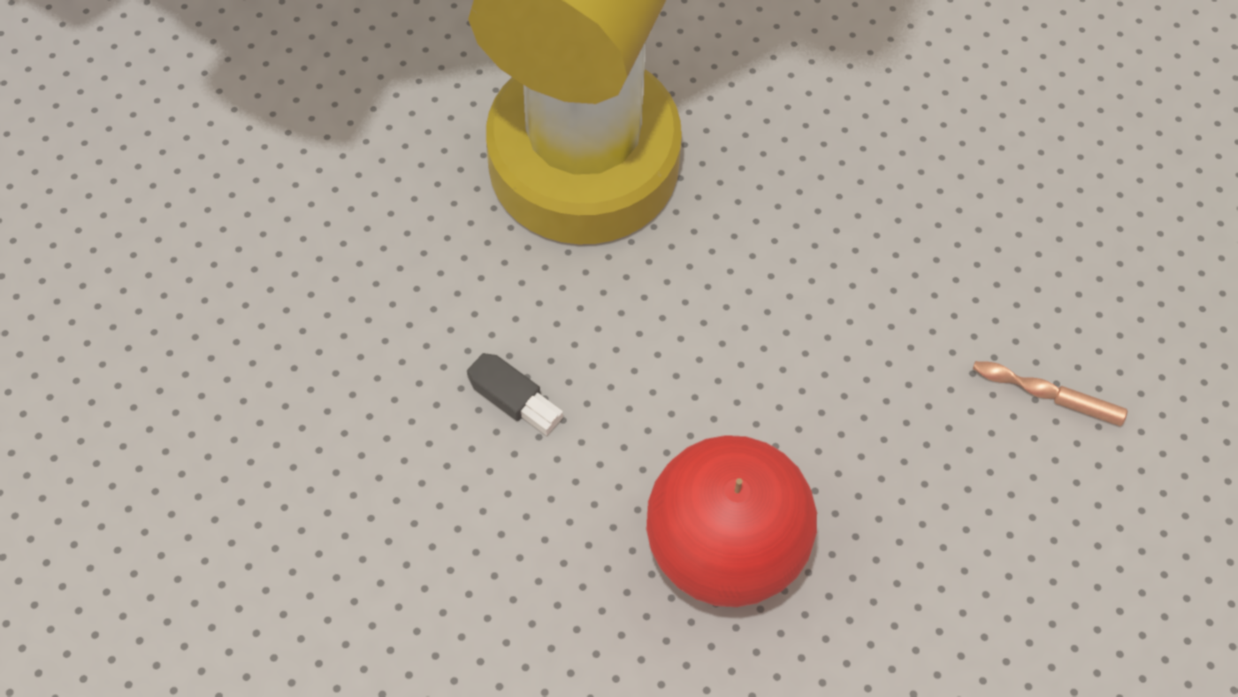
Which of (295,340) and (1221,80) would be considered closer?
(295,340)

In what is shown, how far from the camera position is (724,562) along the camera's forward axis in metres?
0.737

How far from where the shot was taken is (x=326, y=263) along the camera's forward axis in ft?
2.824

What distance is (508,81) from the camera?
0.870 m

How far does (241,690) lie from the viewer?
76.7 cm

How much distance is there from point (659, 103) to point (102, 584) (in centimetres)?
33.6

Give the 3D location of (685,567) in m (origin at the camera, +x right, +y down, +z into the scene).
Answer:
(0.027, 0.090, 0.745)

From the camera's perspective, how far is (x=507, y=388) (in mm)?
820

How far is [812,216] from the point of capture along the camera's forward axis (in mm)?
877

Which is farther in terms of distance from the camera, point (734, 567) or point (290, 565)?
point (290, 565)

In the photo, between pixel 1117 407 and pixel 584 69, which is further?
pixel 1117 407

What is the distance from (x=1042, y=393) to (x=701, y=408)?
0.512 ft

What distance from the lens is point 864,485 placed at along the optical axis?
0.815 metres

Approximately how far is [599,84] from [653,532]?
0.615 feet

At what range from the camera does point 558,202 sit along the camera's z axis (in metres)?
0.838

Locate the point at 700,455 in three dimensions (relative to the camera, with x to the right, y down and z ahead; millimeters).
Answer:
(34, 45, 754)

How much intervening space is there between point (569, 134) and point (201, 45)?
221mm

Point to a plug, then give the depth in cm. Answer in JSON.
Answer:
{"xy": [512, 392], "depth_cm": 81.9}
